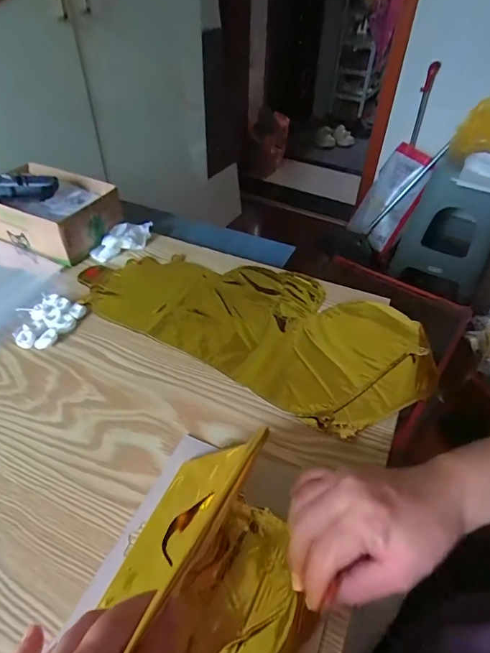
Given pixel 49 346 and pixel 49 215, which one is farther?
pixel 49 215

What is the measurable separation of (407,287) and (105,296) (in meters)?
0.773

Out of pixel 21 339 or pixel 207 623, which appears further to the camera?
pixel 21 339

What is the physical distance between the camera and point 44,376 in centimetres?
44.1

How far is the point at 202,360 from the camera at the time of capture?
46.1 cm

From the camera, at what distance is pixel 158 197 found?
1.170 meters

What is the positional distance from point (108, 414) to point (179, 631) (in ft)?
0.655

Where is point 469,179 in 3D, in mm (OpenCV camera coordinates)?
(909, -596, 1615)

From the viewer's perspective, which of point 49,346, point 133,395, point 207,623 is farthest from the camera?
point 49,346

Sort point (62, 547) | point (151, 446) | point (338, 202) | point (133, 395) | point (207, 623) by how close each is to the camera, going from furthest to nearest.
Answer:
point (338, 202) → point (133, 395) → point (151, 446) → point (62, 547) → point (207, 623)

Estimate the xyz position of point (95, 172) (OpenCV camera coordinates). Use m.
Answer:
(-0.389, -0.400, 1.063)

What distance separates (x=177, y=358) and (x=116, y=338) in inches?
3.23

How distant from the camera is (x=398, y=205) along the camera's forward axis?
6.781 feet

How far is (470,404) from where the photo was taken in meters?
0.729

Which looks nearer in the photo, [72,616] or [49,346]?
[72,616]

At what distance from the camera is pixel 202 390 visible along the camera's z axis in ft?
1.407

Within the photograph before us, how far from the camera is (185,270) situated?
22.79 inches

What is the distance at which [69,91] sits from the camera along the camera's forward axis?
36.74 inches

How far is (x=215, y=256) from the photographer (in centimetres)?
61.0

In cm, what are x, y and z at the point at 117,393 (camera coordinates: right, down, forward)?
(-13.3, 7.0, 42.5)

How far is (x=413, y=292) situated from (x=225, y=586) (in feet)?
2.880

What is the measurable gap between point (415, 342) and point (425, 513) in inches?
10.31

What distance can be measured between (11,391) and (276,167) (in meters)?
2.410
